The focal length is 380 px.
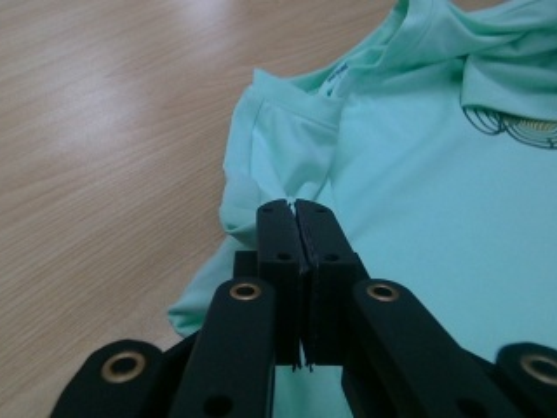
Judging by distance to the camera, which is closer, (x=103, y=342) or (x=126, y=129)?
(x=103, y=342)

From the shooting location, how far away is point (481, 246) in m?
0.165

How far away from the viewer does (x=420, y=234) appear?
16.8cm

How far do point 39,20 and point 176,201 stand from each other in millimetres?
235

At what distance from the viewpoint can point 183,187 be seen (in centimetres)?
18.4

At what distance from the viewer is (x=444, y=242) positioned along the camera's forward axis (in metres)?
0.166

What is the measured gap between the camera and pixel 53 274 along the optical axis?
0.505 ft

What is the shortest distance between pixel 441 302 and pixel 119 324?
4.76 inches

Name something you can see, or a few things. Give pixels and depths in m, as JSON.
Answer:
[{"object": "sleeve", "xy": [282, 145], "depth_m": 0.182}]

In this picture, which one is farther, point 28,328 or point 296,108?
point 296,108

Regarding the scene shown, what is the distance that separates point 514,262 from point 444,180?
48mm

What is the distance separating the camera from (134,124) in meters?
0.214

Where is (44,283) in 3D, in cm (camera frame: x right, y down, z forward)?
(-9.8, 3.1, 15.2)

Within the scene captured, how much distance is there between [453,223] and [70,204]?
0.586ft

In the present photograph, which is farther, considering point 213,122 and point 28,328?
point 213,122

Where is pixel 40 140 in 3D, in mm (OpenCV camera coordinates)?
(-134, -39, 205)

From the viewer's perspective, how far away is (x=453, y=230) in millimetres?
169

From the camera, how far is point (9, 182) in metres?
0.185
